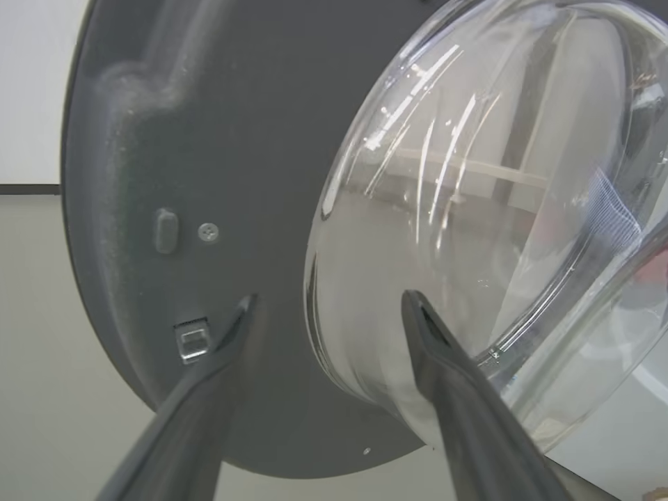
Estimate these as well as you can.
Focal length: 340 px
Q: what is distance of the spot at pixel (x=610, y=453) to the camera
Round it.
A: Estimated at 0.46m.
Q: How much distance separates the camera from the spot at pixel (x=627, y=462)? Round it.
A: Estimated at 0.44m.
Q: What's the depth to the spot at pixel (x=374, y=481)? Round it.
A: 0.49m or so.
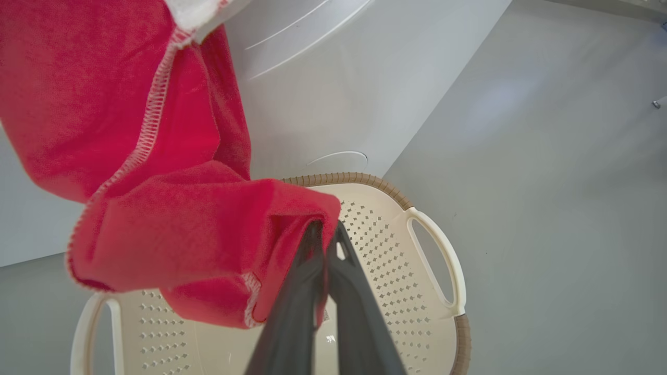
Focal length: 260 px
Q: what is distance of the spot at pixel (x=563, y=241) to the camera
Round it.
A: Estimated at 0.46m.
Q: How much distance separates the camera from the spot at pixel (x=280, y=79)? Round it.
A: Estimated at 0.17m.
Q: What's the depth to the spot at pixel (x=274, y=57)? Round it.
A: 0.16m or so.
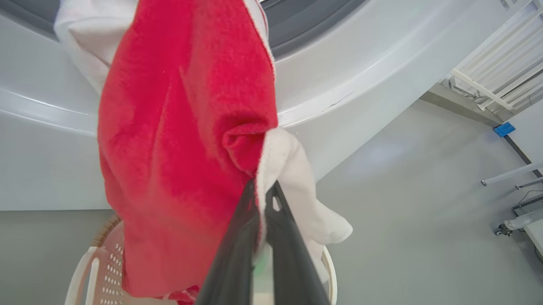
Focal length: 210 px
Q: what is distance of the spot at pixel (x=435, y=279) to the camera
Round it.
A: Estimated at 0.59m.
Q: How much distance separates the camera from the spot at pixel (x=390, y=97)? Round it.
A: Estimated at 0.24m.
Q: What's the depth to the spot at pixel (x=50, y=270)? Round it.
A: 0.28m or so.
